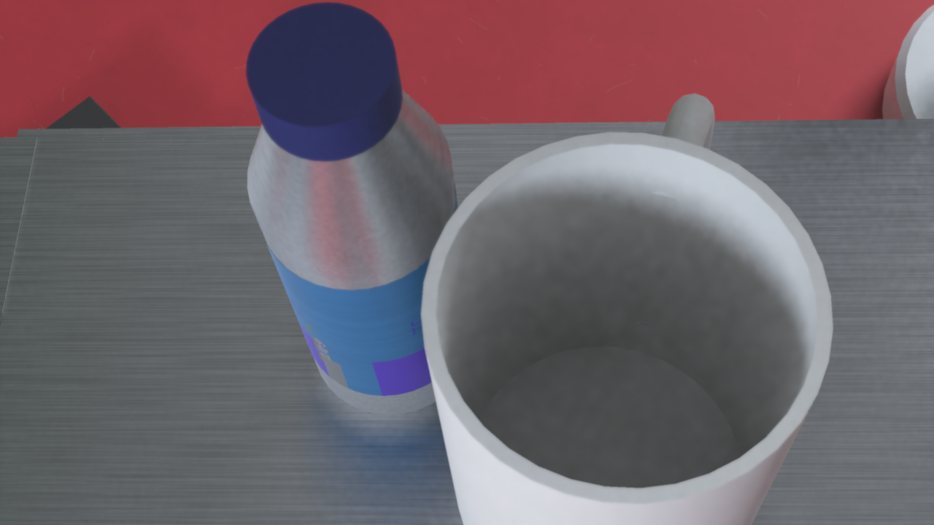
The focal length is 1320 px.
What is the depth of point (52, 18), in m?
0.723
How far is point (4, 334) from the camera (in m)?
0.391
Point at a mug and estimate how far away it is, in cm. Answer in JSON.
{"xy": [623, 333], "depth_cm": 36.5}
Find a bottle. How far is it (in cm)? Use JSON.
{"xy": [349, 198], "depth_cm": 27.6}
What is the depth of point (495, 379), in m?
0.360
